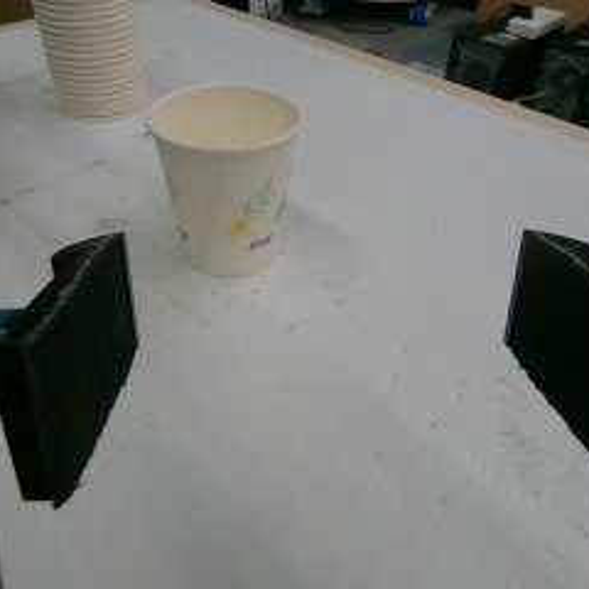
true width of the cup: 5.8cm
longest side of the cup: 9.8cm
